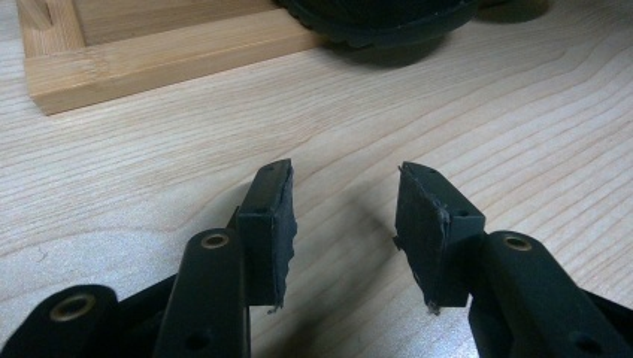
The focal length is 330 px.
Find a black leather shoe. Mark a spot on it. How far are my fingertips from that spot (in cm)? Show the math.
Where the fingertips would meet: at (344, 200), depth ≈ 11.4 cm
Black leather shoe: at (381, 23), depth ≈ 12.5 cm
Forward = object depth − fingertip depth = 12.5 − 11.4 = 1.1 cm
Right of the fingertips ≈ 1.6 cm
Down from the fingertips ≈ -6.8 cm
Distance = √(forward² + right² + down²) = √(1.1² + 1.6² + (-6.8)²) = 7.1 cm
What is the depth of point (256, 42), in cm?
13.9
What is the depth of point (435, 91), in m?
0.152
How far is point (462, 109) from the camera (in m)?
0.148
